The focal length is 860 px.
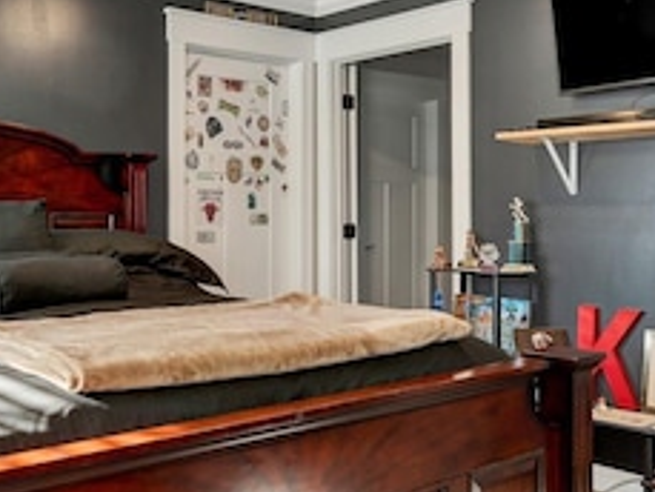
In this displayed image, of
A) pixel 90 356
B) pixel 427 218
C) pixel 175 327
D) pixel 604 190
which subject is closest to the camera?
pixel 90 356

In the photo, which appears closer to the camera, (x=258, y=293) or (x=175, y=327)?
(x=175, y=327)

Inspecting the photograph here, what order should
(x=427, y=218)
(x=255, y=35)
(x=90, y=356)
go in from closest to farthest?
(x=90, y=356) < (x=255, y=35) < (x=427, y=218)

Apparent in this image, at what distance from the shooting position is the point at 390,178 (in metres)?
5.81

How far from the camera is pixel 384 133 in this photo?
580 centimetres

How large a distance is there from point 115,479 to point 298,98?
12.1ft

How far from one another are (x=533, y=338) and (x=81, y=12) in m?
2.58

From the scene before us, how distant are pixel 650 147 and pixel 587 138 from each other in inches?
9.3

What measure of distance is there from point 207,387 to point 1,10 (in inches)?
102

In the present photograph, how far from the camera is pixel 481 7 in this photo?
13.7ft

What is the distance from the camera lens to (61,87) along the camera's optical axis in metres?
3.76

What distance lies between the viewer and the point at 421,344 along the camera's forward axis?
212 centimetres

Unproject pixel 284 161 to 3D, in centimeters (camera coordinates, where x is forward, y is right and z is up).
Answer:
(483, -27, 48)

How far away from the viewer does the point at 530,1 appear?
399 centimetres

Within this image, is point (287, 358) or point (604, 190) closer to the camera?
point (287, 358)

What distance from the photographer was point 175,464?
1.44 meters

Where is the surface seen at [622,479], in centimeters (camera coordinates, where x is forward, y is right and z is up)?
(385, 118, -95)

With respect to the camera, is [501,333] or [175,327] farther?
[501,333]

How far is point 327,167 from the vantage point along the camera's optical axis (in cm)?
486

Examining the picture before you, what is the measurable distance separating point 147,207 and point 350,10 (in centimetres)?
164

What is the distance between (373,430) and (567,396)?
0.71 m

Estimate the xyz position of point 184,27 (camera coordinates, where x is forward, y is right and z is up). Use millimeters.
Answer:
(4218, -736, 1110)

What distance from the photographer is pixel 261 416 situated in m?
1.58
